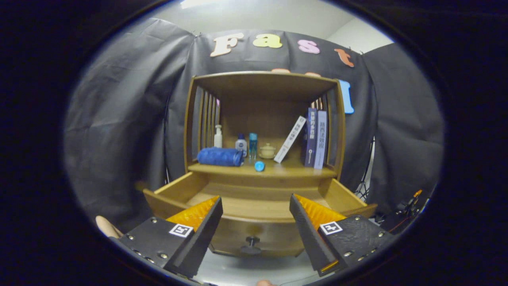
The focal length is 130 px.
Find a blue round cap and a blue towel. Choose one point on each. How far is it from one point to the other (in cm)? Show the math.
Blue round cap: pixel (260, 165), depth ≈ 41.4 cm
Blue towel: pixel (216, 156), depth ≈ 45.4 cm
Gap across the image ≈ 16.1 cm
Depth gap = 45.4 − 41.4 = 4.0 cm
Distance = √(gap across the image² + depth gap²) = √(16.1² + 4.0²) = 16.6 cm
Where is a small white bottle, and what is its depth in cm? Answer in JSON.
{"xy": [217, 137], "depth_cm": 63.6}
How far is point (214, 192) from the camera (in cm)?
45.6
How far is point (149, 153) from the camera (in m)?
0.567
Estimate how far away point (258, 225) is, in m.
0.150
